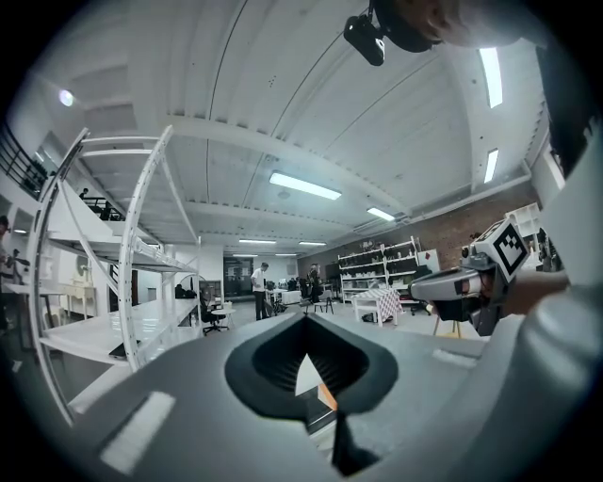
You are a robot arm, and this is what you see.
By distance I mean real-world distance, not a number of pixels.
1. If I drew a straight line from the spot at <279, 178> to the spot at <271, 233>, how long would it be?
10.7 ft
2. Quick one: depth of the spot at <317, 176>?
7.3 ft
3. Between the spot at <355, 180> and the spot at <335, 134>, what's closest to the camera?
the spot at <335, 134>
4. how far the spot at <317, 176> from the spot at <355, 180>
2.1 ft
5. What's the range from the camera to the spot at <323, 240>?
17.3 ft
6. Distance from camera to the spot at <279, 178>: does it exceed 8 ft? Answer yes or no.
no
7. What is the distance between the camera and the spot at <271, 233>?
15.8 ft
